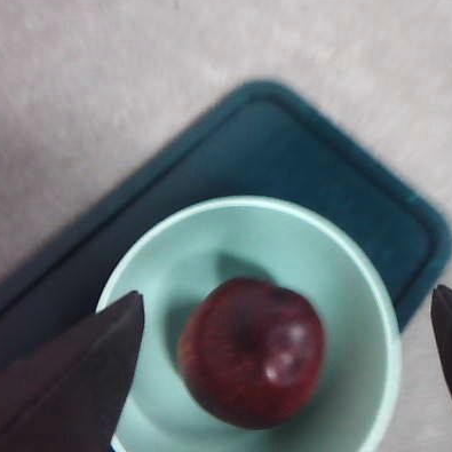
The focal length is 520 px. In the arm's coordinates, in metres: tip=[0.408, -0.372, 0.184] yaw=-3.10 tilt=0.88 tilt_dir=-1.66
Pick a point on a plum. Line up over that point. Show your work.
Plum: at (250, 353)
Going straight down, the gripper lands at: (259, 369)
Offset right in the picture ~ -0.004 m
Offset up in the picture ~ 0.006 m
Picture right, in the arm's axes = (cos(yaw), sin(yaw)) = (cos(-3.10), sin(-3.10)) = (-0.999, -0.042)
Picture up, in the arm's axes = (-sin(yaw), cos(yaw)) = (0.042, -0.999)
Move = offset right * picture right + offset up * picture up = -0.004 * (-0.999, -0.042) + 0.006 * (0.042, -0.999) = (0.004, -0.006) m
Goal = tip + move = (0.408, -0.372) + (0.004, -0.006) = (0.412, -0.378) m
Length of the move = sqrt(0.004**2 + (-0.006)**2) = 0.007 m
Already lined up (within 0.02 m)? 0.007 < 0.02, so yes
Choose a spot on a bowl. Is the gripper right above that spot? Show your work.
Bowl: at (362, 362)
Going straight down, the gripper lands at: (259, 369)
Offset right in the picture ~ 0.047 m
Offset up in the picture ~ 0.006 m
Picture right, in the arm's axes = (cos(yaw), sin(yaw)) = (cos(-3.10), sin(-3.10)) = (-0.999, -0.042)
Picture up, in the arm's axes = (-sin(yaw), cos(yaw)) = (0.042, -0.999)
Move = offset right * picture right + offset up * picture up = 0.047 * (-0.999, -0.042) + 0.006 * (0.042, -0.999) = (-0.047, -0.008) m
Goal = tip + move = (0.408, -0.372) + (-0.047, -0.008) = (0.361, -0.380) m
Length of the move = sqrt((-0.047)**2 + (-0.008)**2) = 0.048 m
Lined up (within 0.02 m)? 0.048 >= 0.02, so no
